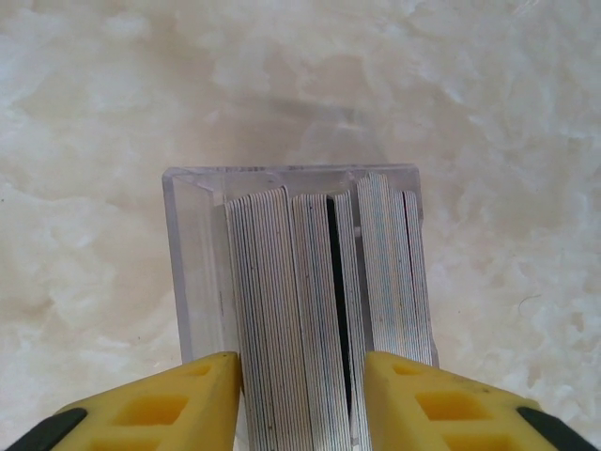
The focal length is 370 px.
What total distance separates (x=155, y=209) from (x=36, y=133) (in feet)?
0.19

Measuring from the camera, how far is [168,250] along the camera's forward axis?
0.17 meters

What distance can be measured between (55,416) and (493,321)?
223 mm

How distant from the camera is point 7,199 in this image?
5.99 inches

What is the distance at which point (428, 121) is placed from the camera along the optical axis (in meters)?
0.21

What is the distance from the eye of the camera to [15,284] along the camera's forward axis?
152 mm

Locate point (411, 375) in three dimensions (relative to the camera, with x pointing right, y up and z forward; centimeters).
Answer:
(2.3, -3.0, 7.5)

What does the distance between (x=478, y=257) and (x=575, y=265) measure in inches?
3.07

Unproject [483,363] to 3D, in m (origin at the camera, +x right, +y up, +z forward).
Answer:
(0.107, -0.079, 0.216)

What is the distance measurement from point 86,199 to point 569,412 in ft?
1.00

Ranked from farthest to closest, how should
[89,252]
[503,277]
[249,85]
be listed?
[503,277]
[249,85]
[89,252]

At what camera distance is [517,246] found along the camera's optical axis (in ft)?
0.74

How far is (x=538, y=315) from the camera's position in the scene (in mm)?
229

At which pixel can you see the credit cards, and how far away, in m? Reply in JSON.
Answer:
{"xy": [282, 282], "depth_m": 0.108}

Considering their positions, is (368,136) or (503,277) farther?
(503,277)

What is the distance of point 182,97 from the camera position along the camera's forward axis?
0.569ft

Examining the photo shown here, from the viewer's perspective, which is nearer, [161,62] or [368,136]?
[161,62]

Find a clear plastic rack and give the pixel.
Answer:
(192, 272)

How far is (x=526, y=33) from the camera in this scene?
235 mm
